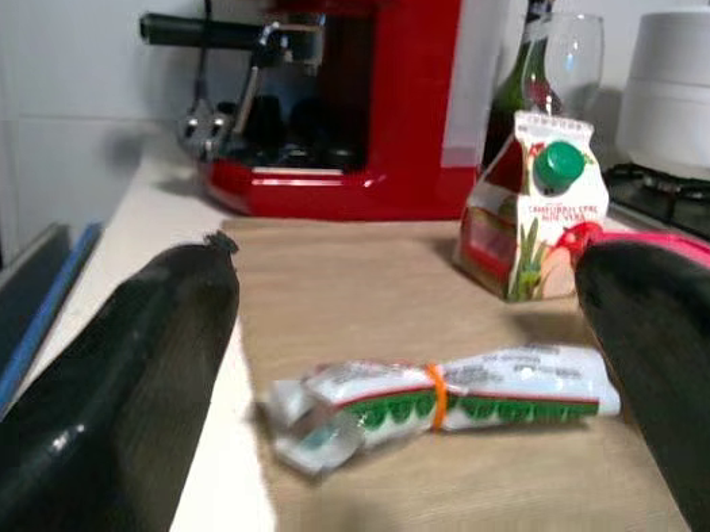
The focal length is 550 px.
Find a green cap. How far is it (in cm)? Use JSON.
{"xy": [559, 165], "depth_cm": 34.2}
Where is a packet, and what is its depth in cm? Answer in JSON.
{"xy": [537, 203], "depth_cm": 34.7}
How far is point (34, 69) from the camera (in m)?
0.576
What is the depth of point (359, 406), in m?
0.188
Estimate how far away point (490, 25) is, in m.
0.476
